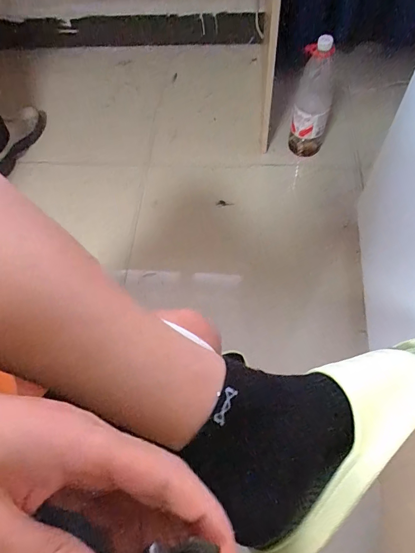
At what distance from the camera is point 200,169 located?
1.095 m

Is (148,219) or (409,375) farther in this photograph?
(148,219)

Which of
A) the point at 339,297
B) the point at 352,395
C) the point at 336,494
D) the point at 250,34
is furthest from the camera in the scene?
the point at 250,34

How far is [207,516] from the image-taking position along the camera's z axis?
14.7 cm

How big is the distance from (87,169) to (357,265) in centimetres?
77.8

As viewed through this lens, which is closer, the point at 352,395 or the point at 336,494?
the point at 336,494

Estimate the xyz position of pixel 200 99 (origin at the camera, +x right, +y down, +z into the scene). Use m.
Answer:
(-0.023, -0.582, 1.252)

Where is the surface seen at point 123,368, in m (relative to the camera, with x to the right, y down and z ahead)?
(-0.059, 0.065, 0.270)

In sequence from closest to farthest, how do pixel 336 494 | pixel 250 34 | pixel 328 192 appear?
pixel 336 494, pixel 328 192, pixel 250 34

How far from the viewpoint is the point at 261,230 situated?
3.544ft

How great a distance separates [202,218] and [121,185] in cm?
25.0

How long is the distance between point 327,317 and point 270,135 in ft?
1.745

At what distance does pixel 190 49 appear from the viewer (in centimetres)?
138.6

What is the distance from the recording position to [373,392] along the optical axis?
31.1cm

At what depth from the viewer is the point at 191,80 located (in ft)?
4.191

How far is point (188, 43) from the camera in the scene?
56.57 inches

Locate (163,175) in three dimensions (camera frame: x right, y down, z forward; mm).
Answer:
(-122, -283, 1066)

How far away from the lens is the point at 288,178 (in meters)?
1.092

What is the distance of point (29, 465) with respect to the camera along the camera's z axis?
0.135m

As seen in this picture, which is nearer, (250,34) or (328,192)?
(328,192)

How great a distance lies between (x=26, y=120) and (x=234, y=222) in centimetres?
68.9

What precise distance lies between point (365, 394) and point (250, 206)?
0.837 metres

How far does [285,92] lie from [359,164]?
296 mm
